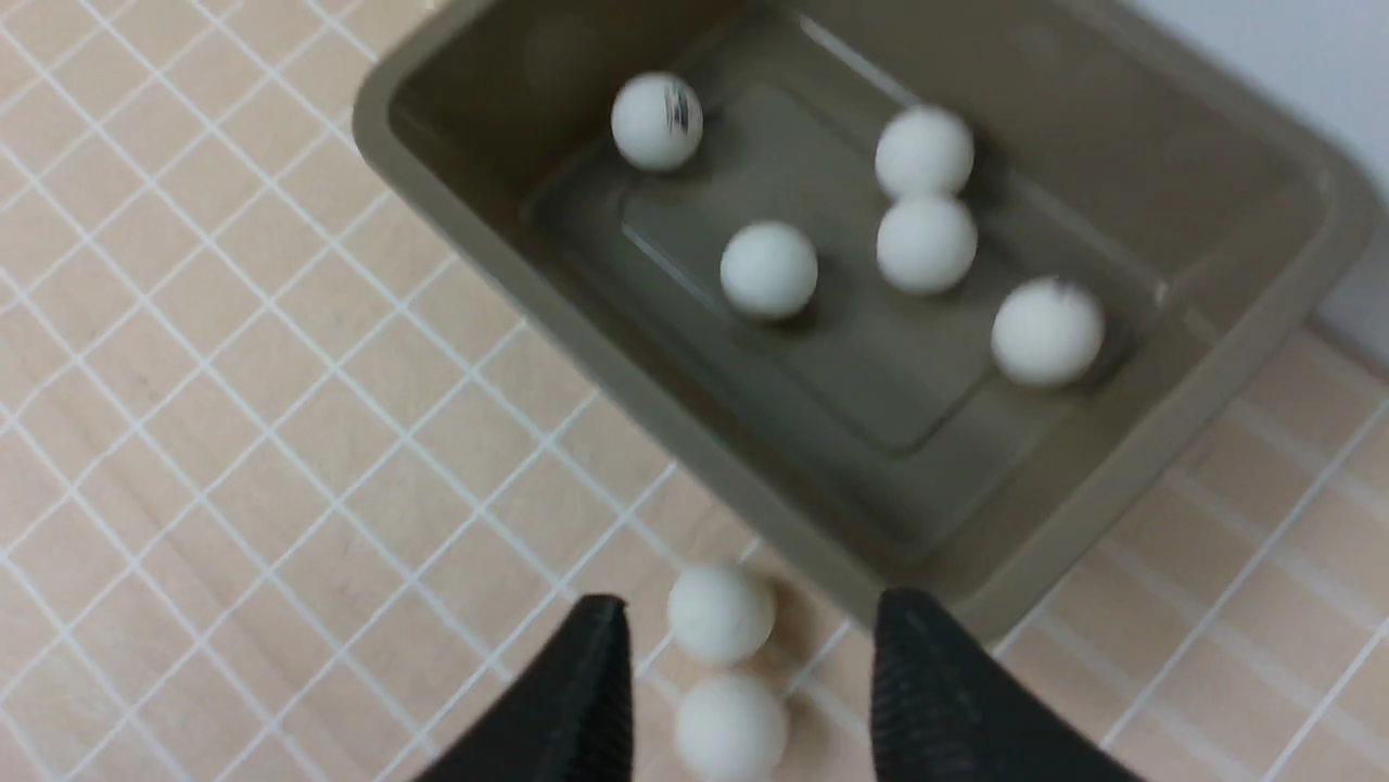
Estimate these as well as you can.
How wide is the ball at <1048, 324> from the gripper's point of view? Just about 39mm.
